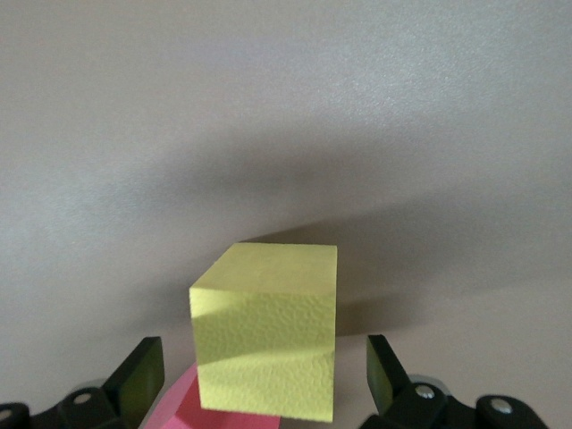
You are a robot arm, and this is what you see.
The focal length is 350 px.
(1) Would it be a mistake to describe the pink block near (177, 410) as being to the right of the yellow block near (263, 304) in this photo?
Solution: yes
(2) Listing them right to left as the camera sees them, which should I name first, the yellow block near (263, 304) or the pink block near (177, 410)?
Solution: the yellow block
